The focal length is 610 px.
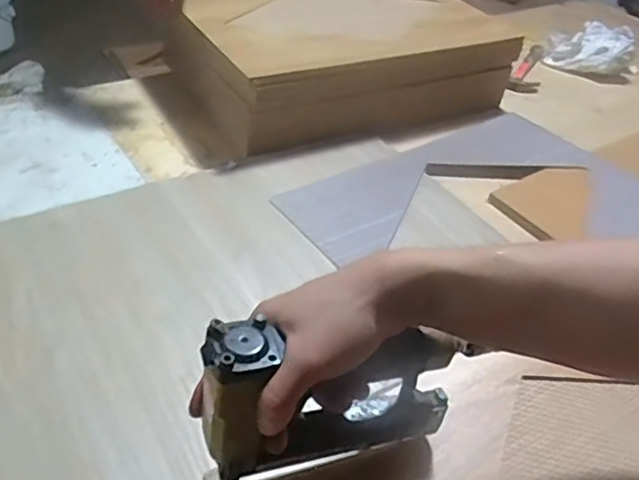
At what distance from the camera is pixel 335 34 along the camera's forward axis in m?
1.04

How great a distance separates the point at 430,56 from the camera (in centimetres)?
107.7

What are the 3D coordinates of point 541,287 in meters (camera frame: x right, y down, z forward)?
(0.125, 0.026, 0.352)

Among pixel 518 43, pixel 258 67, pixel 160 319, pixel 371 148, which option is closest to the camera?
pixel 160 319

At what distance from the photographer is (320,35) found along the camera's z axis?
105.4cm

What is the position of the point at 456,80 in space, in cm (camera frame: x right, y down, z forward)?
(26.6, -30.9, 117.7)

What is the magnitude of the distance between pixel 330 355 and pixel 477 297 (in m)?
0.09

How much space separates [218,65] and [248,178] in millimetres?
201

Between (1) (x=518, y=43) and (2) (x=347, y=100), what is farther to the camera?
(1) (x=518, y=43)

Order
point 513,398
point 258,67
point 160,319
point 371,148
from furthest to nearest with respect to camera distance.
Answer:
1. point 371,148
2. point 258,67
3. point 160,319
4. point 513,398

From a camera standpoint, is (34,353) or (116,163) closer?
(34,353)

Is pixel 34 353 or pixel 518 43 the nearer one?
pixel 34 353

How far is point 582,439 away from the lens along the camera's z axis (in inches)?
21.45

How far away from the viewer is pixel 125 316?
2.248ft

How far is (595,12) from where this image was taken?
1.83 m

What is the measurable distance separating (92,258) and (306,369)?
471 mm

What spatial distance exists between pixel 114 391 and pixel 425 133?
749mm

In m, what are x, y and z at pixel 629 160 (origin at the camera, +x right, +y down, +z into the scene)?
(0.738, -0.190, 1.480)

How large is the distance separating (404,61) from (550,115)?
0.53 meters

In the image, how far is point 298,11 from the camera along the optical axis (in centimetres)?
112.1

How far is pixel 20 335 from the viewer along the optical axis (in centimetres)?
64.2

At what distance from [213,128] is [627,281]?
2.654 feet

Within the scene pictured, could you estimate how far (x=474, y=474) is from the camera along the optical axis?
0.50m
